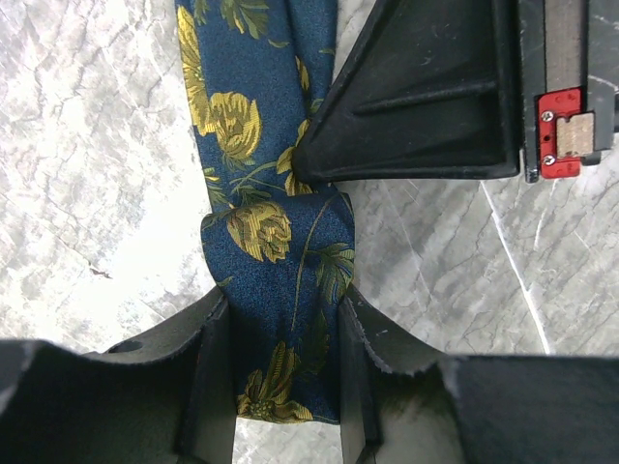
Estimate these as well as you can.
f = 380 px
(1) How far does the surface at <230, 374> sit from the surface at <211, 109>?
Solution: About 9.1cm, straight-line.
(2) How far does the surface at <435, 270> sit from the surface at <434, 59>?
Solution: About 9.6cm, straight-line.
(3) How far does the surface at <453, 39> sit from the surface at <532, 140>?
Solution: About 3.8cm, straight-line.
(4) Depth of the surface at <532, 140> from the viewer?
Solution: That's 8.8cm.
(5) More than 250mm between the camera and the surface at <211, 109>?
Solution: Nope.
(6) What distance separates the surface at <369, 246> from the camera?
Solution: 16.9cm from the camera.
